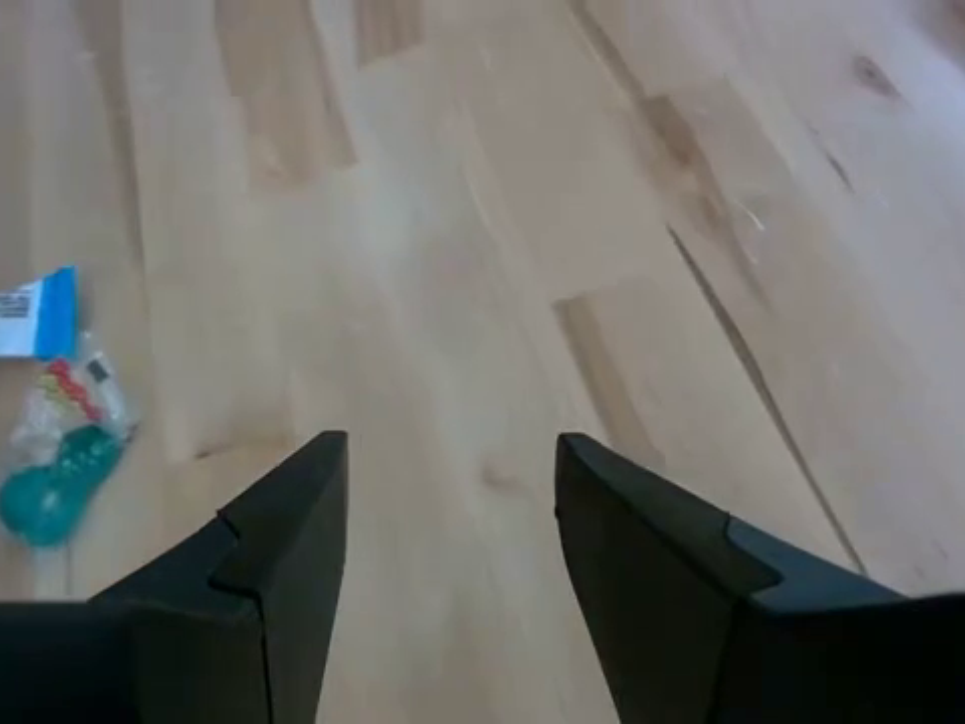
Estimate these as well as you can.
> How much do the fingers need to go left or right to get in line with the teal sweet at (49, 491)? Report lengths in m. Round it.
0.12 m to the left.
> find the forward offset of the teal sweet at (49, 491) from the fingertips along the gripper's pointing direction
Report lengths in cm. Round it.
8 cm.
